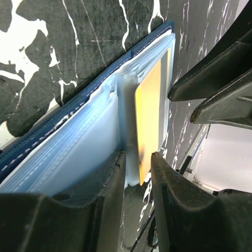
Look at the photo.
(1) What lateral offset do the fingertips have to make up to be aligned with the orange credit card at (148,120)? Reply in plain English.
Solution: Compared with the fingertips, the orange credit card at (148,120) sits off to the side by 0.008 m to the right.
